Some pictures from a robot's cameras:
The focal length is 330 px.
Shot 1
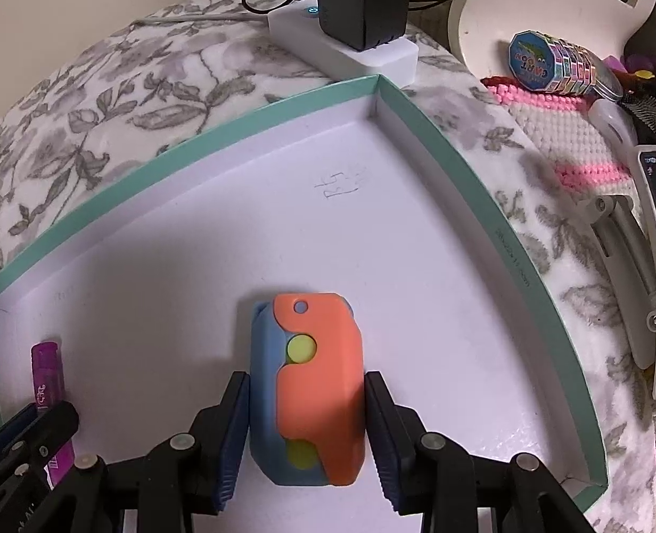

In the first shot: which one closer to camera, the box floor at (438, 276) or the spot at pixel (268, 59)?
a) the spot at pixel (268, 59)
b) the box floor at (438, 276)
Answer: b)
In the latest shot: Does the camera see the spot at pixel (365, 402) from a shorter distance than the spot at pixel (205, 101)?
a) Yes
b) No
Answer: a)
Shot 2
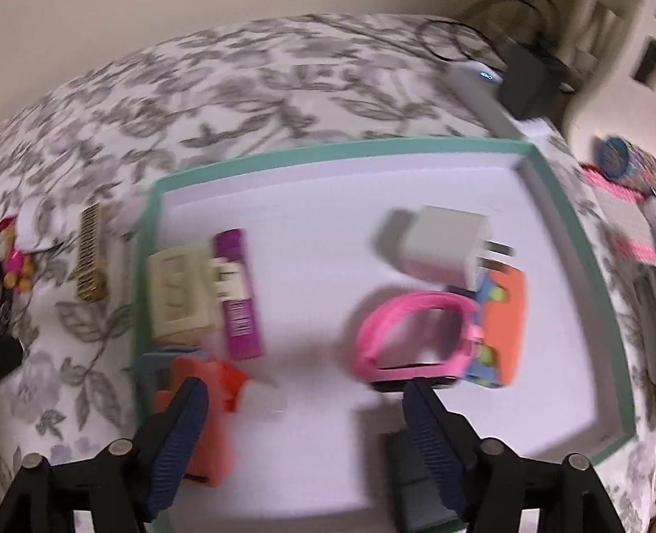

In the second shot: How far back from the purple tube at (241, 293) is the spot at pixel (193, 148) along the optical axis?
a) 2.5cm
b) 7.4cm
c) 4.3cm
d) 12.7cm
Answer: b)
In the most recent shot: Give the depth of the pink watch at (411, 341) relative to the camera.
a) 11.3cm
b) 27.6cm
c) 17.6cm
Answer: c)
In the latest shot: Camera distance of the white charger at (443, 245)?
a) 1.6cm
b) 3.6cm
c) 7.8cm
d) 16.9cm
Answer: d)
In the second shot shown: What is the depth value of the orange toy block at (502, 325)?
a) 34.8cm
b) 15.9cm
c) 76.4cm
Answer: b)
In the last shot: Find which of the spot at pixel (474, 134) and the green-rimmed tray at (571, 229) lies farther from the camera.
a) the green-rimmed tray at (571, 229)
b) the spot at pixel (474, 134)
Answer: b)
